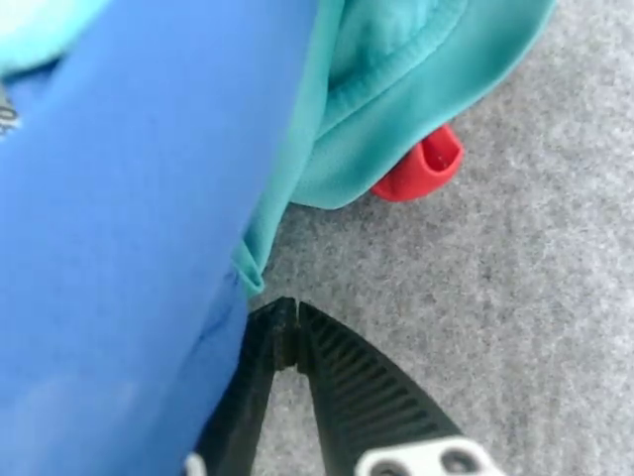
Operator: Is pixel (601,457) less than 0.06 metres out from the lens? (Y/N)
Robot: N.
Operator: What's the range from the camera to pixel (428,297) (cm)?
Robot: 13.9 centimetres.
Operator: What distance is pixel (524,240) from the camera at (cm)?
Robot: 14.2 centimetres.
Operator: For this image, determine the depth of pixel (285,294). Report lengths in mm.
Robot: 137 millimetres.
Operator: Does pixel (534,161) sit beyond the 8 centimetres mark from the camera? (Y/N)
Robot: Y.
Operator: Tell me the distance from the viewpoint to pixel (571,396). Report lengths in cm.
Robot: 13.8 centimetres.
